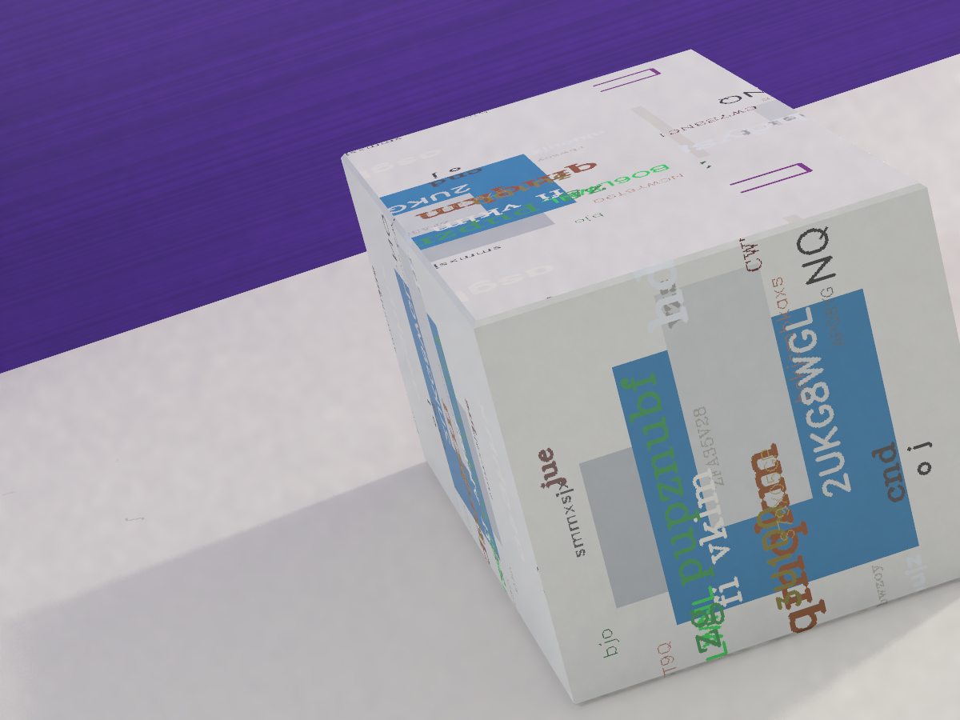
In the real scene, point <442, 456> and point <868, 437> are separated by 10.7 cm, point to point.
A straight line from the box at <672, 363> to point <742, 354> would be 1.1 cm long.
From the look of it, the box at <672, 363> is 40.6 cm from the camera.
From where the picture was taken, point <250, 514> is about 53.3 cm away.
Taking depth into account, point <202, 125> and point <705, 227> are 41.6 cm apart.
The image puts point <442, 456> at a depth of 50.0 cm.
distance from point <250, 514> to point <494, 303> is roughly 14.2 cm
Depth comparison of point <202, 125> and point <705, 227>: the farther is point <202, 125>.
